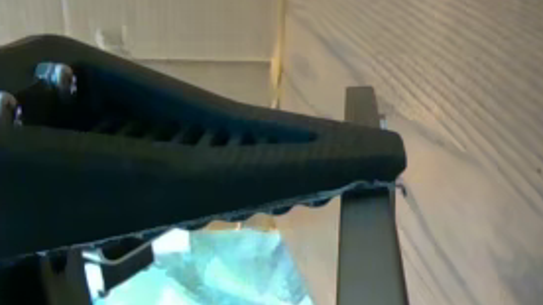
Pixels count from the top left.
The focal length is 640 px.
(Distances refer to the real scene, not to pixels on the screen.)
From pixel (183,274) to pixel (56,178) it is 30.4 inches.
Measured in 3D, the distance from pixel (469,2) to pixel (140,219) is 10.9 inches.
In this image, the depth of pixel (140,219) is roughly 3.7 inches.
